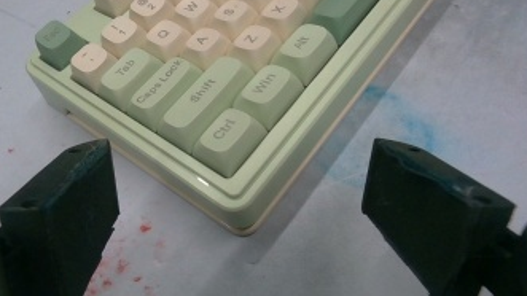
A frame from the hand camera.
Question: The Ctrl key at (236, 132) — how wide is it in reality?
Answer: It's about 0.022 meters across.

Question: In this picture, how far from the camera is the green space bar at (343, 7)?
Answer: The green space bar at (343, 7) sits about 0.135 meters away.

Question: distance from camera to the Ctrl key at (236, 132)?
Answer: It's about 0.118 meters away.

